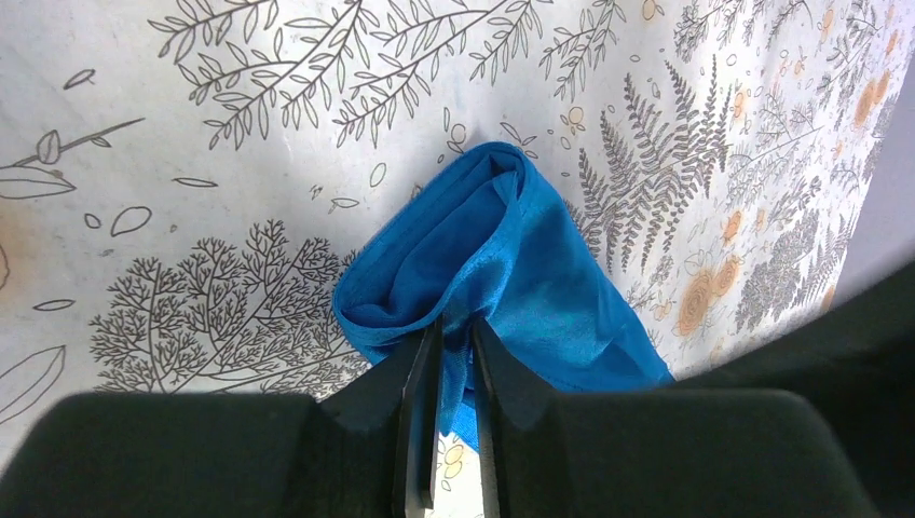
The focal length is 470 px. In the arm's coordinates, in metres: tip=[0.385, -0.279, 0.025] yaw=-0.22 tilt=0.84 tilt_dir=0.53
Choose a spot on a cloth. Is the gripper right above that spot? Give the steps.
Cloth: pixel (506, 254)
Where the gripper would land: (431, 309)
Error right in the image ≈ 0.012 m
Error up in the image ≈ 0.023 m
Image right, in the arm's axes = (cos(yaw), sin(yaw)) = (cos(-0.22), sin(-0.22)) = (0.976, -0.218)
Image up, in the arm's axes = (-sin(yaw), cos(yaw)) = (0.218, 0.976)
Move = error right · image right + error up · image up = 0.012 · (0.976, -0.218) + 0.023 · (0.218, 0.976) = (0.017, 0.020) m
Target = tip + move = (0.385, -0.279) + (0.017, 0.020) = (0.402, -0.259) m
Distance to move = √(0.017² + 0.020²) = 0.026 m
Lined up (within 0.02 m)? 0.026 ≥ 0.02, so no
